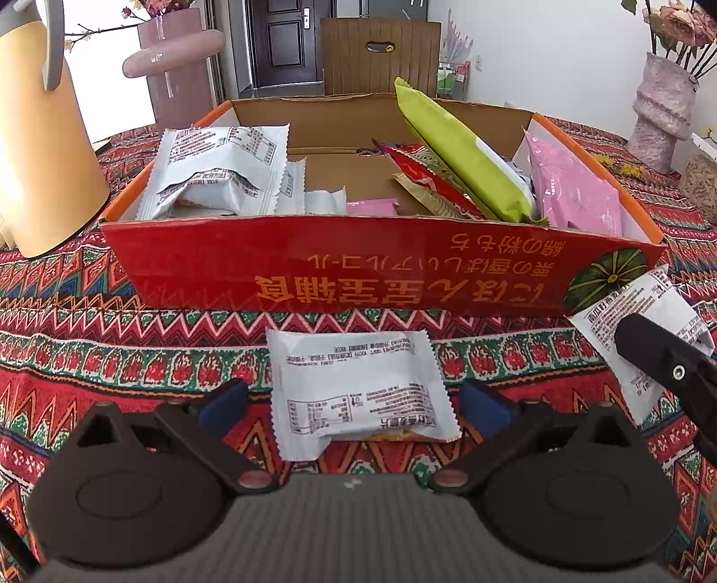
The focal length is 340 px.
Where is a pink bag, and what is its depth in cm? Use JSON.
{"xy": [574, 189], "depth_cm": 15.2}
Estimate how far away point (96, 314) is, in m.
0.184
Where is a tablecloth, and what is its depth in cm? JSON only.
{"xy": [135, 359], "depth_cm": 16.3}
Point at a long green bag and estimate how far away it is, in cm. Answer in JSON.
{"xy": [471, 157], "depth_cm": 16.0}
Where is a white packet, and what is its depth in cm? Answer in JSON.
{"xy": [359, 390], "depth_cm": 14.1}
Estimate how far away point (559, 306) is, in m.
0.172
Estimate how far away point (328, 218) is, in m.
0.133
